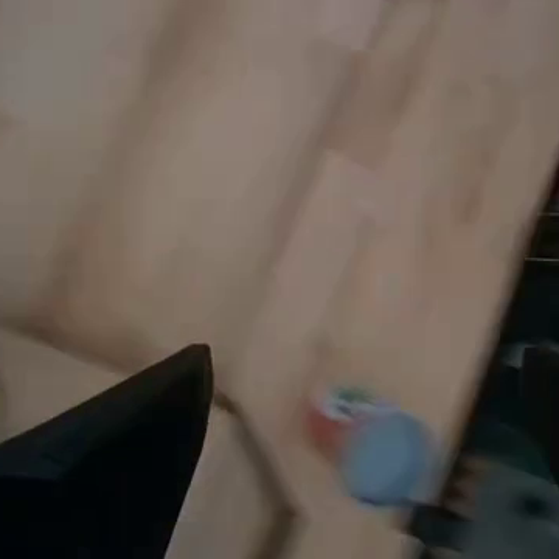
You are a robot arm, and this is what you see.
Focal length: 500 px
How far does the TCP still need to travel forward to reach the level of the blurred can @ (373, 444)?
17.0 cm
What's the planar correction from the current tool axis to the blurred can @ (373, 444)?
1.7 cm right / 15.0 cm down
